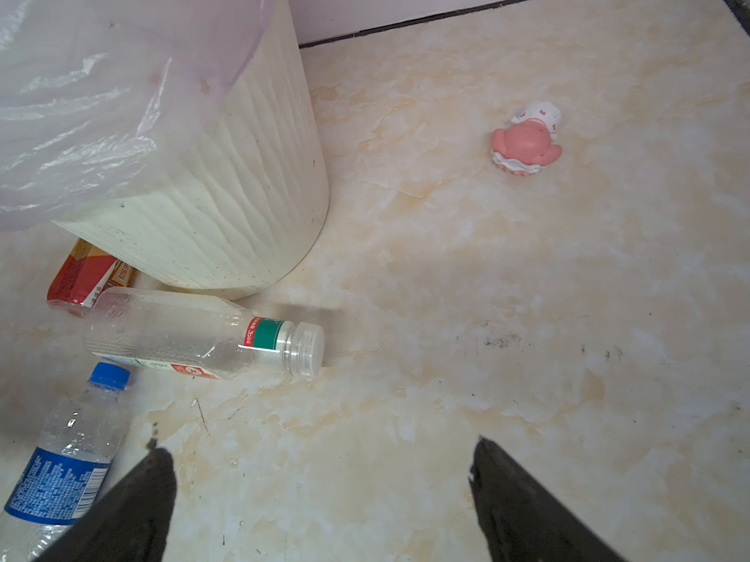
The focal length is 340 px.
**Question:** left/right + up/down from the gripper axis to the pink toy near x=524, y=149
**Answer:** Right by 183 millimeters / up by 40 millimeters.

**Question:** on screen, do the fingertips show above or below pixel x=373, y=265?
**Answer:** Below.

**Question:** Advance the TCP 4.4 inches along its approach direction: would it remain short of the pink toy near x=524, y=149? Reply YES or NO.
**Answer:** YES.

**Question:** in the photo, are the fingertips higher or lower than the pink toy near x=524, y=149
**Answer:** Lower.

